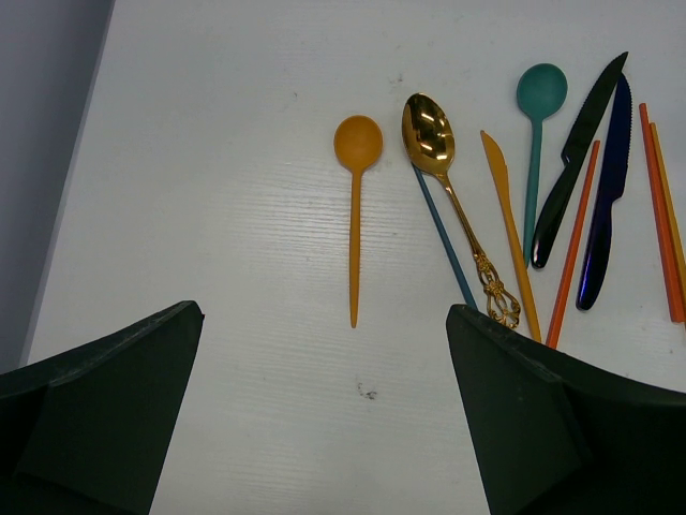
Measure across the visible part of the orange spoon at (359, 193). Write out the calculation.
Actual size ≈ 16.2 cm
Edge pixels: (359, 115), (359, 309)
Size in pixels = 309 - 115 = 194 px
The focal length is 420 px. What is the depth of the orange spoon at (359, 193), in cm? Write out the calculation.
Distance from the camera = focal length * actual size / size in pixels = 420 * 16.2 / 194 = 35.1 cm
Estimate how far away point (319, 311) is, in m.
0.340
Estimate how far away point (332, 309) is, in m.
0.340
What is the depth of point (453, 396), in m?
0.321
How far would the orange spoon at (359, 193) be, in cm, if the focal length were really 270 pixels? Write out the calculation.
Distance from the camera = focal length * actual size / size in pixels = 270 * 16.2 / 194 = 22.5 cm
